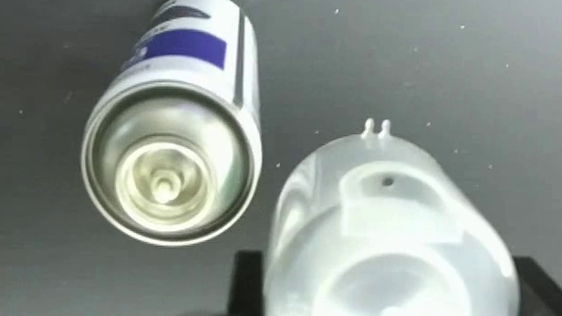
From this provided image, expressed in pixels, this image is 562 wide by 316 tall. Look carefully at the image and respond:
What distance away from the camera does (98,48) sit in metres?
0.38

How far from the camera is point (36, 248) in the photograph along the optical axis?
1.383 feet

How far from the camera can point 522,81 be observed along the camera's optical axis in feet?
1.30

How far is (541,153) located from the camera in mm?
413

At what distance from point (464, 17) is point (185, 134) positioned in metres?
0.22

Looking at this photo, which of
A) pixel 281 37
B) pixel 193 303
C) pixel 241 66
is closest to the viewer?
pixel 241 66

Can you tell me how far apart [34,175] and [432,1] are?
0.827ft

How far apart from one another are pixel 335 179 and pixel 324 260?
3.2cm

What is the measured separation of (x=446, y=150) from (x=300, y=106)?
93 millimetres

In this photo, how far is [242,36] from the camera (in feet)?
1.02

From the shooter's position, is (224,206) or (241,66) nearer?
(224,206)

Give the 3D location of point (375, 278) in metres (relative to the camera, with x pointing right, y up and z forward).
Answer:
(0.021, -0.027, 0.151)

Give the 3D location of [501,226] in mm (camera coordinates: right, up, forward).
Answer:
(141, -45, 431)

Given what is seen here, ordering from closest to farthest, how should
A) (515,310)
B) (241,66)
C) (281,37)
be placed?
1. (515,310)
2. (241,66)
3. (281,37)

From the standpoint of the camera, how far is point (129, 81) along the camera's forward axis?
0.716 feet

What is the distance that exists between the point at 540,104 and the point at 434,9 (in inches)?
3.45

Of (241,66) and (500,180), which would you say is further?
(500,180)

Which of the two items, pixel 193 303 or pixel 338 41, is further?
pixel 193 303

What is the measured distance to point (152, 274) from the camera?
433 mm

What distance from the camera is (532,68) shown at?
39.2 centimetres

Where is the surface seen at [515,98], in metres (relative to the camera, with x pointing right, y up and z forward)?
(0.137, 0.034, 0.399)

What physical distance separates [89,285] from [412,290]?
32.7cm

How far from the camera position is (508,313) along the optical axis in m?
0.15
